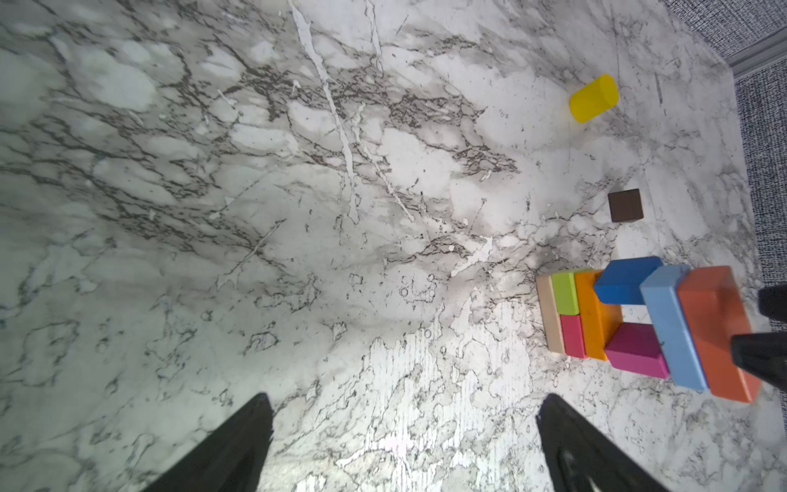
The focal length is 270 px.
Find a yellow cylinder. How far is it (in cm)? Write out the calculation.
Location: (597, 98)
Edges: (586, 85), (603, 112)
Size in the image = √((603 − 586)² + (112 − 85)²) = 32 px
Actual size ≈ 2.9 cm
Depth = focal length × actual size ÷ size in the image = 270 × 2.9 ÷ 32 = 24.5 cm
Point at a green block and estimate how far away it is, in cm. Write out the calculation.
Location: (564, 285)
Edges: (571, 270), (577, 314)
Size in the image = √((577 − 571)² + (314 − 270)²) = 44 px
Actual size ≈ 3.1 cm
Depth = focal length × actual size ÷ size in the image = 270 × 3.1 ÷ 44 = 19.0 cm
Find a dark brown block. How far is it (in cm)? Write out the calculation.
Location: (624, 200)
Edges: (623, 191), (628, 221)
Size in the image = √((628 − 623)² + (221 − 191)²) = 30 px
Actual size ≈ 3.0 cm
Depth = focal length × actual size ÷ size in the image = 270 × 3.0 ÷ 30 = 27.0 cm
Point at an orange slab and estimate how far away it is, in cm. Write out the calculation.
Location: (602, 316)
Edges: (580, 318), (622, 312)
Size in the image = √((622 − 580)² + (318 − 312)²) = 42 px
Actual size ≈ 2.9 cm
Depth = focal length × actual size ÷ size in the image = 270 × 2.9 ÷ 42 = 18.6 cm
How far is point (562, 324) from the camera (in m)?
0.21
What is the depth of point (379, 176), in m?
0.18
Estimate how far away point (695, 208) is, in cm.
38.0
